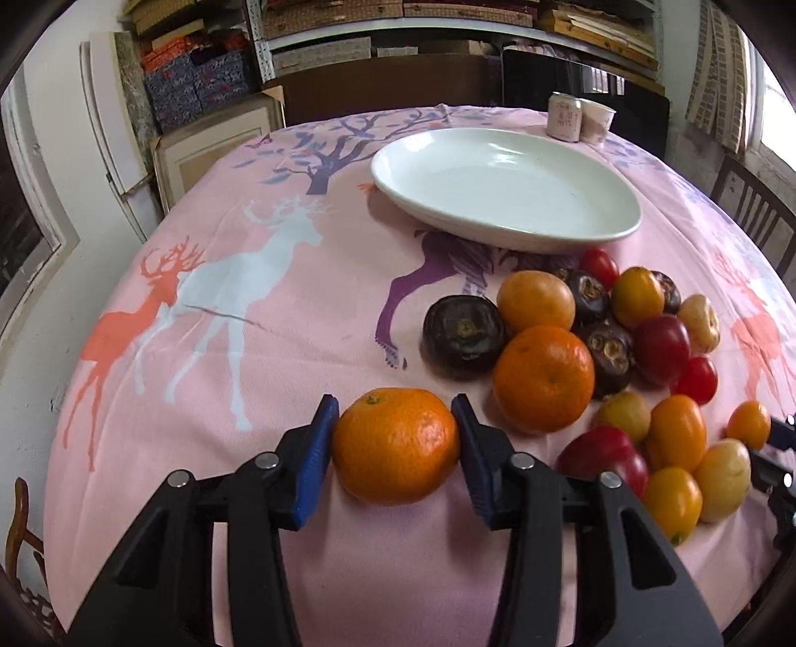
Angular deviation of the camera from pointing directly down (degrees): 40 deg
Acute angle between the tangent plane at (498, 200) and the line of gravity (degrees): 89 deg
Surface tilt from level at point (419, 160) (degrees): 29 deg
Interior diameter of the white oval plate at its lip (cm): 24.5 cm
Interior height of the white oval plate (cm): 3.0 cm
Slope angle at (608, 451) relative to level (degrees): 16 deg
